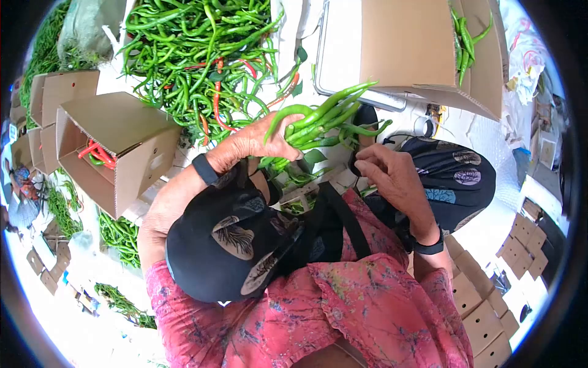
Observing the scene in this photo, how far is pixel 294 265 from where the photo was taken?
29.1cm

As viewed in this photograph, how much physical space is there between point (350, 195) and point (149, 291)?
42.6 centimetres

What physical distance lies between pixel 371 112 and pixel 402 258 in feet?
1.50

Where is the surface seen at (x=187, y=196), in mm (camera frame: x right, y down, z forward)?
(-143, 33, 241)

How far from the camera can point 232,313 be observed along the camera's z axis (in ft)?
0.64

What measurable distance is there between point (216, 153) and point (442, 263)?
0.43 m

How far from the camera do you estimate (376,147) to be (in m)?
0.26

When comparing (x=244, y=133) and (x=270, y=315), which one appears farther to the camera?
(x=244, y=133)

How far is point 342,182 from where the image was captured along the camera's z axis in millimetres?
655

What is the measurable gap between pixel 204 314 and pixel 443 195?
40.8cm

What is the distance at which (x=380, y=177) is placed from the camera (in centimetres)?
24.7

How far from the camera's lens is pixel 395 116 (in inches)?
22.73

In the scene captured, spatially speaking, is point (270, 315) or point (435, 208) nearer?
point (270, 315)

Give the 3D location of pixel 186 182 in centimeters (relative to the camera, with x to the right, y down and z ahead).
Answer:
(-14.7, 1.3, 24.8)

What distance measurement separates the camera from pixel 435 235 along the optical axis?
0.701 ft

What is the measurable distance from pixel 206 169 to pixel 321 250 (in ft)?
0.77

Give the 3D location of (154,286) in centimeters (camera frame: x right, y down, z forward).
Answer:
(-17.3, 14.7, 16.7)

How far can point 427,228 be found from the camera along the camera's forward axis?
0.21 m

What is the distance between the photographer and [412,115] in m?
0.57

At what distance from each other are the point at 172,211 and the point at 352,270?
270 millimetres
